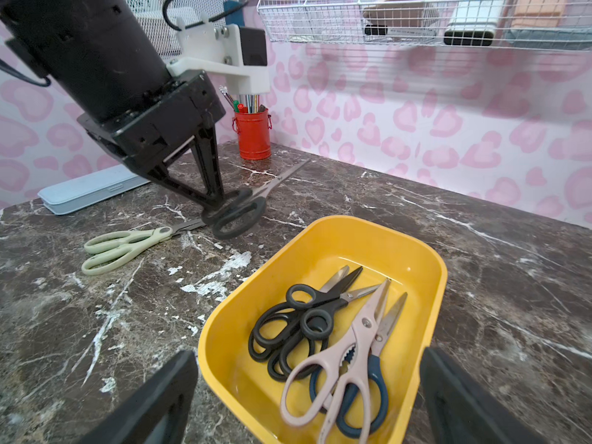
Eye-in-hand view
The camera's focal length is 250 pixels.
- pixel column 564, row 419 z-depth: 20.2 cm
- distance between pixel column 122, row 115 and pixel column 382, row 167: 61.7 cm
- pixel column 241, row 147 z-depth: 70.4 cm
- depth margin pixel column 453, row 286 over pixel column 122, row 115: 17.3 cm
- Euclidean distance pixel column 241, row 147 to pixel column 453, row 286: 59.2 cm
